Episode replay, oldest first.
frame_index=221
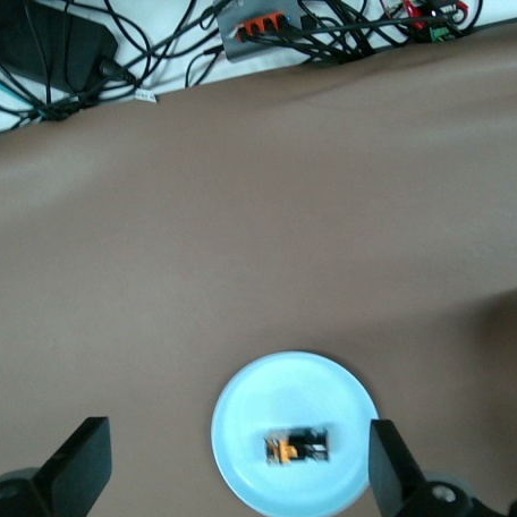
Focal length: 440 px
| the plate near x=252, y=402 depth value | 0.498m |
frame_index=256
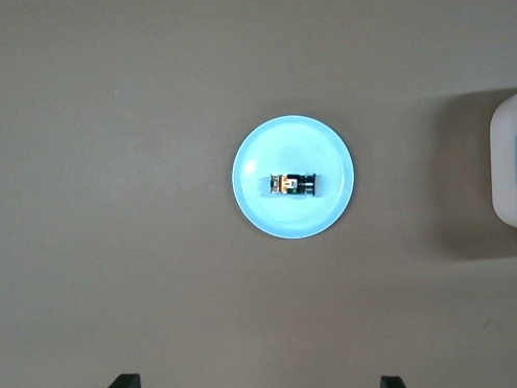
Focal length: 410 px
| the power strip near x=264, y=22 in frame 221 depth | 0.498m |
